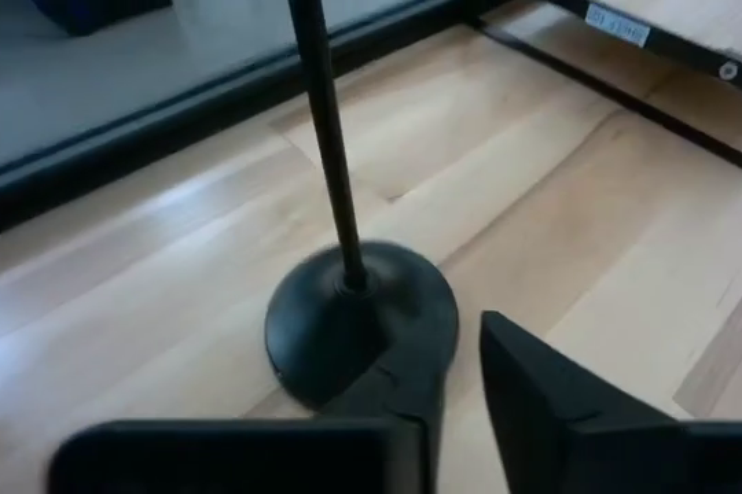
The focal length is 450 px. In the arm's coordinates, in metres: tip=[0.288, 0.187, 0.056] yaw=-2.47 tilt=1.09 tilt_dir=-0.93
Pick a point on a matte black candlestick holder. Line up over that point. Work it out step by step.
Matte black candlestick holder: pixel (362, 313)
Where the gripper would land: (447, 408)
Offset right in the picture ~ -0.029 m
Offset up in the picture ~ 0.028 m
Picture right, in the arm's axes = (cos(yaw), sin(yaw)) = (cos(-2.47), sin(-2.47)) = (-0.783, -0.622)
Picture up, in the arm's axes = (-sin(yaw), cos(yaw)) = (0.622, -0.783)
Move = offset right * picture right + offset up * picture up = -0.029 * (-0.783, -0.622) + 0.028 * (0.622, -0.783) = (0.040, -0.004) m
Goal = tip + move = (0.288, 0.187) + (0.040, -0.004) = (0.328, 0.183) m
Distance to move = sqrt(0.040**2 + (-0.004)**2) = 0.040 m
Already lined up (within 0.02 m)? 0.040 >= 0.02, so no
